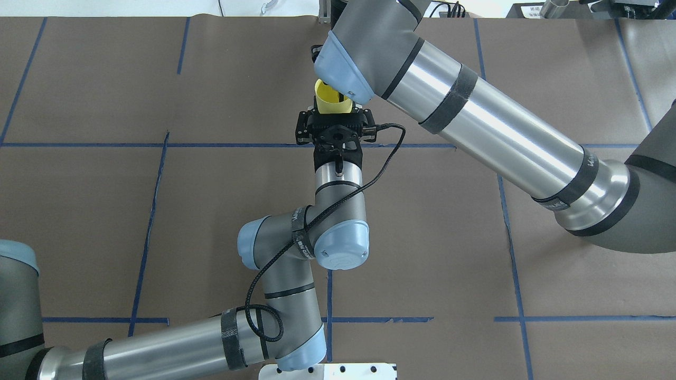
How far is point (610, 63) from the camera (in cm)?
98.8
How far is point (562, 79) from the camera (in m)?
0.975
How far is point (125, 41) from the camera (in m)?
1.003
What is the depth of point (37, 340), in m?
0.485
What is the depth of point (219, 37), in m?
1.015
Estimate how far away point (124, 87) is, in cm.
94.8
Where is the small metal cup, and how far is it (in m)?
(551, 9), 1.077 m
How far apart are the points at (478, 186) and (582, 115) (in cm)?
34.9
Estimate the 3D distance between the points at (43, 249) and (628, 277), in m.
1.260
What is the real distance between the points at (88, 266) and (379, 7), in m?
0.794
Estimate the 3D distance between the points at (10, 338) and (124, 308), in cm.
31.7
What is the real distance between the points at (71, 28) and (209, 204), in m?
0.682
